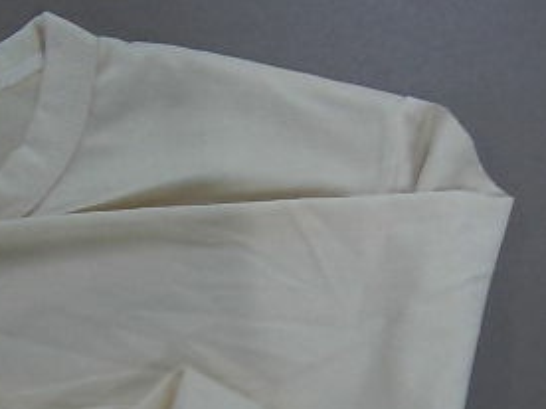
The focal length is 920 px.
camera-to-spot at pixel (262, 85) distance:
35 cm.
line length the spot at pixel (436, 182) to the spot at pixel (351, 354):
7 cm.
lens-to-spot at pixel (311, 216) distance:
34 cm.
